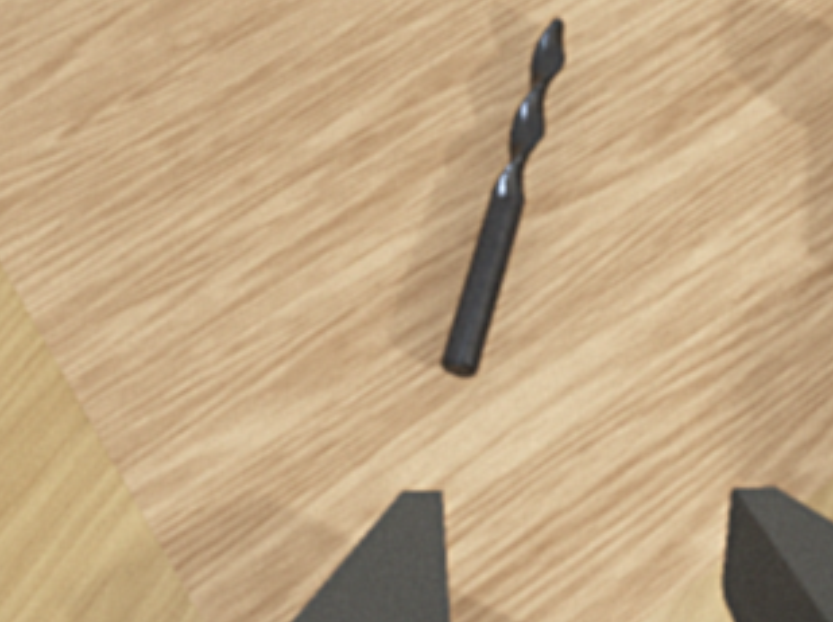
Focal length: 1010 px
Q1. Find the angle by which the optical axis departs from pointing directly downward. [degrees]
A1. 25

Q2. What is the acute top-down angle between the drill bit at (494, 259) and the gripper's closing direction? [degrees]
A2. 73

